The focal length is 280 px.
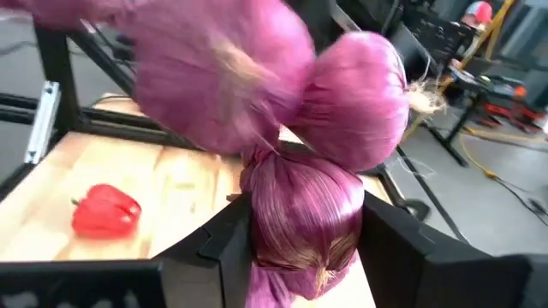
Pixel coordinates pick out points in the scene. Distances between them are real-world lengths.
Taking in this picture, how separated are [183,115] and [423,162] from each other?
3.022 metres

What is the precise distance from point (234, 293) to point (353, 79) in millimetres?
71

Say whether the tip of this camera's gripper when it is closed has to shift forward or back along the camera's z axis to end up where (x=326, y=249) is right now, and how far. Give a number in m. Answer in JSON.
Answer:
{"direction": "back", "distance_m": 0.020}

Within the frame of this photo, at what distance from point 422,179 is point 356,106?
2.712 m

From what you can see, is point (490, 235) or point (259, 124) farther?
point (490, 235)

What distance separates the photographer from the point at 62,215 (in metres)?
0.420

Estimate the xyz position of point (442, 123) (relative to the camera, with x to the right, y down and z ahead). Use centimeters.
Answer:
(217.0, -40.6, 368.1)

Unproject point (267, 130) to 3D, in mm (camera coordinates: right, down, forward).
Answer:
(-4, -8, 100)

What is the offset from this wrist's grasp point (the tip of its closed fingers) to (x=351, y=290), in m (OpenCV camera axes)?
(0.105, 0.203, 0.337)

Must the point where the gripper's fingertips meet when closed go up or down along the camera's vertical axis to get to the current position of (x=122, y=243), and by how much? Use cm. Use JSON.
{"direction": "down", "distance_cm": 11.5}

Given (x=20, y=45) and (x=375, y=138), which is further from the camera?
(x=20, y=45)

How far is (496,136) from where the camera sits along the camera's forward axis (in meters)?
3.834

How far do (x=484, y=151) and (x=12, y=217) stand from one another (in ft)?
13.628

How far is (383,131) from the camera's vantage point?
0.090 m

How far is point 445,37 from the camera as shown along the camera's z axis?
213.8 cm

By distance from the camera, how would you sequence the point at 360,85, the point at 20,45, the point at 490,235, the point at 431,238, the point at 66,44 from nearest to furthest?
the point at 431,238, the point at 360,85, the point at 66,44, the point at 490,235, the point at 20,45

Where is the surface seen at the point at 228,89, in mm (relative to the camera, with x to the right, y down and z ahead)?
(-18, -22, 94)

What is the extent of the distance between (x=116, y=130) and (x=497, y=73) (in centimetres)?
317.2

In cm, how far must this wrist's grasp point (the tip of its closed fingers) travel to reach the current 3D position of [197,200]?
44.0

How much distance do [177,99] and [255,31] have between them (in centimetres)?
3.6

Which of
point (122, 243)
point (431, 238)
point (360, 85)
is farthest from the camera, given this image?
point (122, 243)

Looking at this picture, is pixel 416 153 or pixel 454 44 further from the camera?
pixel 416 153

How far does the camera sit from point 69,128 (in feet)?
1.850

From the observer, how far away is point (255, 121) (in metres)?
0.098

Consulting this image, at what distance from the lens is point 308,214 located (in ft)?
0.282

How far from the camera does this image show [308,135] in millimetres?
98

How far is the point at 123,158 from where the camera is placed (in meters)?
0.547
